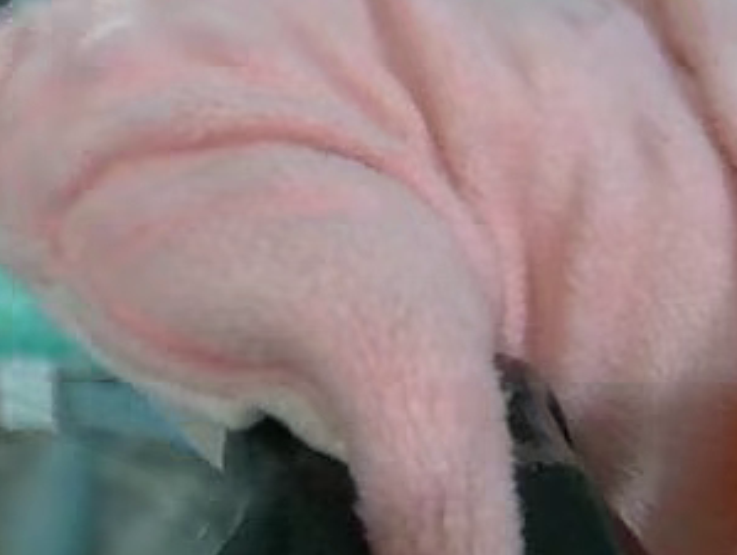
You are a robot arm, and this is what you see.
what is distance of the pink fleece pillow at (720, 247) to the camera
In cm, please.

approximately 10.8 cm

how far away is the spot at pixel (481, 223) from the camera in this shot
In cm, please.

approximately 10.7 cm

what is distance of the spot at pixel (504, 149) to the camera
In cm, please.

approximately 11.3 cm

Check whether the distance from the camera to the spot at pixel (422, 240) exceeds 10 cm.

no

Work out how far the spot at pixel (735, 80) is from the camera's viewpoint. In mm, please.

approximately 128 mm

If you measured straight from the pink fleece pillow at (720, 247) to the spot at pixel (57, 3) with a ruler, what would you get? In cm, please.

approximately 9.5 cm

